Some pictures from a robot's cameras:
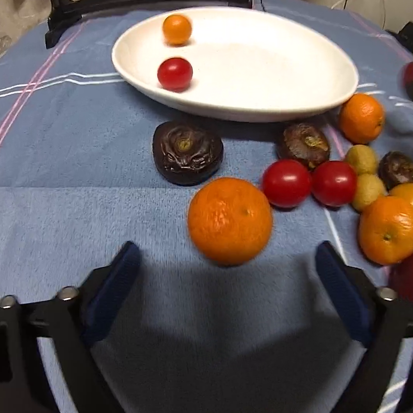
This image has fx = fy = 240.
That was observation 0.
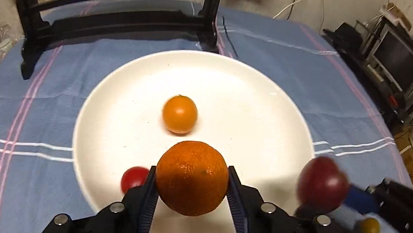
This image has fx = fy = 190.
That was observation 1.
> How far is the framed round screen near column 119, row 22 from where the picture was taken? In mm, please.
285 millimetres
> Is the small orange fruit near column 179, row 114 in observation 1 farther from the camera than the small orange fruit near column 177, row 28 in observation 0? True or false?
false
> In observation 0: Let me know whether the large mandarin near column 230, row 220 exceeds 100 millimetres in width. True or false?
false
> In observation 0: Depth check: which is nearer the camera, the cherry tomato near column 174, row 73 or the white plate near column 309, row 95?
the cherry tomato
